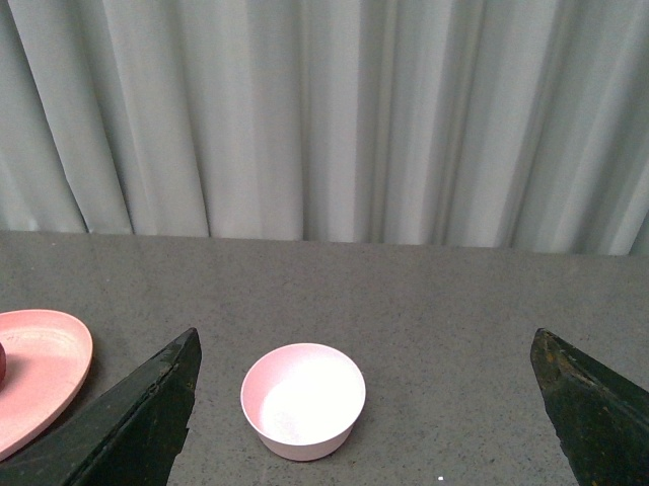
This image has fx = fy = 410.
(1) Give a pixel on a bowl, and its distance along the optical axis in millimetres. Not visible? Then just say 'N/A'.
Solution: <302, 400>, 434 mm
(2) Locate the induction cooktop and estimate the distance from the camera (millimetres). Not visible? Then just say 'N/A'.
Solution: N/A
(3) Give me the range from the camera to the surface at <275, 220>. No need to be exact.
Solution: 734 mm
